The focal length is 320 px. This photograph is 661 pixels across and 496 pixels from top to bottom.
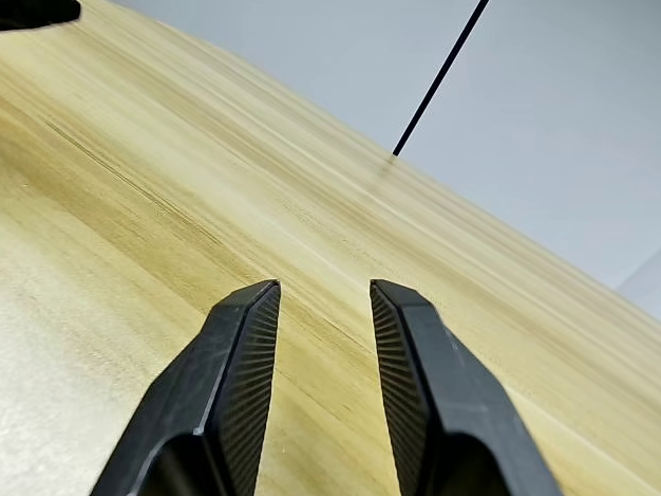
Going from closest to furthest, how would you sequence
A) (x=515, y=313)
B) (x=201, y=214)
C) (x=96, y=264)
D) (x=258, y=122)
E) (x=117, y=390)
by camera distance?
(x=117, y=390)
(x=96, y=264)
(x=201, y=214)
(x=515, y=313)
(x=258, y=122)

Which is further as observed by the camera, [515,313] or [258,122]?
[258,122]

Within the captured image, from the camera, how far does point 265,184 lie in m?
0.246

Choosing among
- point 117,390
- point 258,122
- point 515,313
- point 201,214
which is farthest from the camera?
point 258,122

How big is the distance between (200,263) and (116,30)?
0.429m

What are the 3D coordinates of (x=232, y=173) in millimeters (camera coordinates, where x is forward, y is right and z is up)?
(233, -70, 53)

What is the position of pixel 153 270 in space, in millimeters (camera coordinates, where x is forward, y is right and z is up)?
(137, -76, -10)

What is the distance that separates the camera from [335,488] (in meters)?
0.093

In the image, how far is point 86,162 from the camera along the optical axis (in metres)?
0.172

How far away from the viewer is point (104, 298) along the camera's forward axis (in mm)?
119

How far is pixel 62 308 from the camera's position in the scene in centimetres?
11.0

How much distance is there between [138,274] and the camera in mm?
132

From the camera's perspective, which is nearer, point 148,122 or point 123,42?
point 148,122

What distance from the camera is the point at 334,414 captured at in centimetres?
11.3

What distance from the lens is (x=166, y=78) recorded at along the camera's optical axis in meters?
0.338

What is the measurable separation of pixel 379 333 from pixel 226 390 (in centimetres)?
5.0

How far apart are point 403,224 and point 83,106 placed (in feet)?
0.893

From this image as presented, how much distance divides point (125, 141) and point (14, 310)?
13.4 cm

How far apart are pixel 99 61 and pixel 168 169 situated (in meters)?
0.181

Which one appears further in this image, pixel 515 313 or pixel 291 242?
pixel 515 313

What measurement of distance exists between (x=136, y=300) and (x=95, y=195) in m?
0.068

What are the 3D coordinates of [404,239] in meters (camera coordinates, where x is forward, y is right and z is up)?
(0.297, 0.069, 0.008)

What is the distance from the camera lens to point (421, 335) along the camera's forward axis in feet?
0.210
